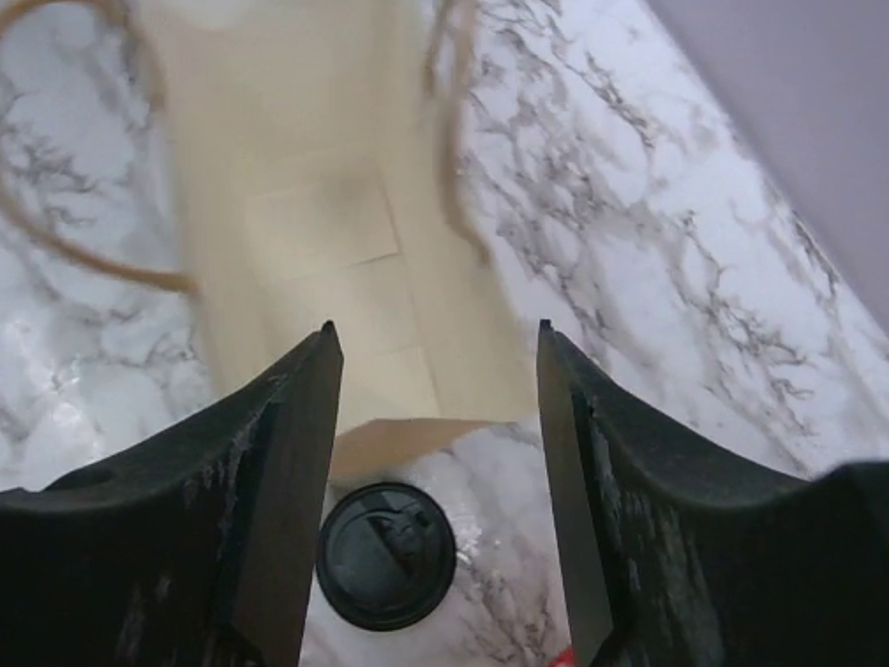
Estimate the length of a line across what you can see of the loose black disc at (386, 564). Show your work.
Physical size ≈ 9.2 cm
Edges: (386, 482), (386, 630)
Apparent size = 630 − 482 = 148 px
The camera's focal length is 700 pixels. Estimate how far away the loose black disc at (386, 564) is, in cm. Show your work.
Distance from the camera = focal length × physical size / apparent size = 700 × 9.2 / 148 = 43.5 cm
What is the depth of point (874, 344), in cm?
56.5
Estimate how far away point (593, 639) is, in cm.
8.8
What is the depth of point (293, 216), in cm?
51.3
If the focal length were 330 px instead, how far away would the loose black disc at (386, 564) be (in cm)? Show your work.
Distance from the camera = focal length × physical size / apparent size = 330 × 9.2 / 148 = 20.5 cm
